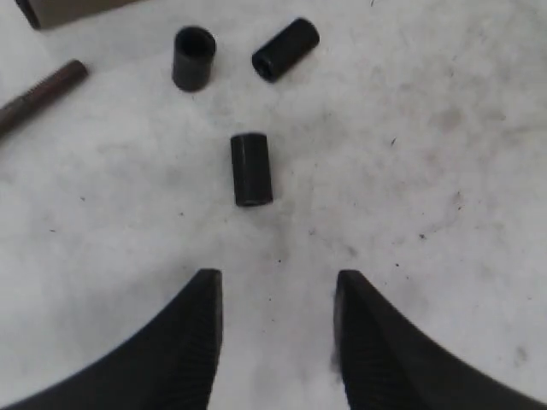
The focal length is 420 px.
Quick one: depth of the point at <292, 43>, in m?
~0.213 m.
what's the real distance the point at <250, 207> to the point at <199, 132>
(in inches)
~1.8 in.
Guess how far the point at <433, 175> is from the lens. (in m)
~0.235 m.
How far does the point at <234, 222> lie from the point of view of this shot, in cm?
~20.3 cm.
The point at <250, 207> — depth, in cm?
~20.6 cm.
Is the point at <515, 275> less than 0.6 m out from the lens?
Yes.
